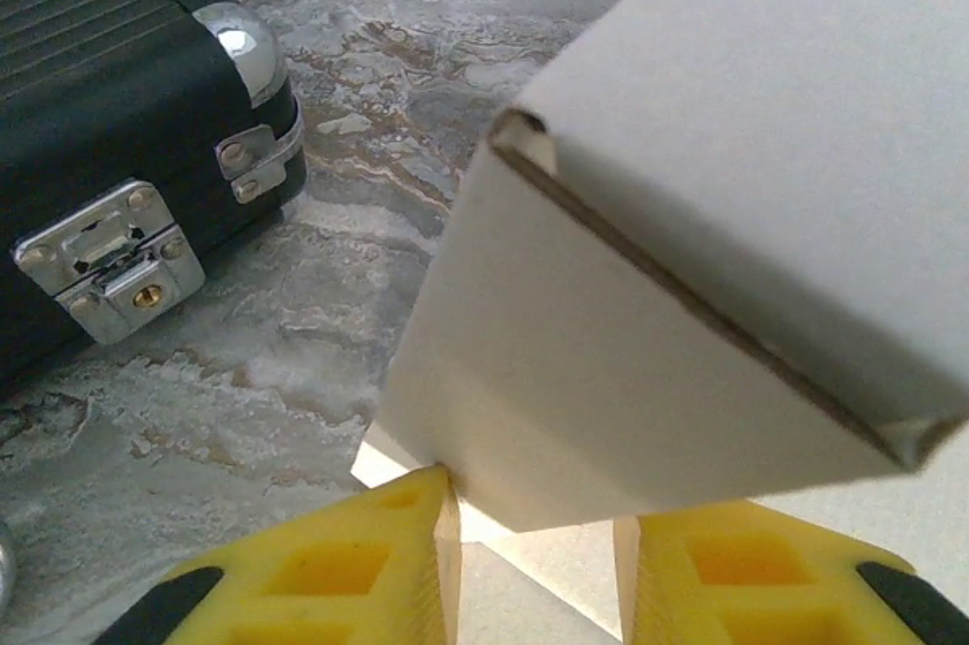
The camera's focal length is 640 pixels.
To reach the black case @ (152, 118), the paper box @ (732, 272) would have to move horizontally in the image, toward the left.
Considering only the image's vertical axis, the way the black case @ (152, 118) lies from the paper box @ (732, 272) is up.
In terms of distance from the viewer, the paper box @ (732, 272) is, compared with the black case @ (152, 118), closer.
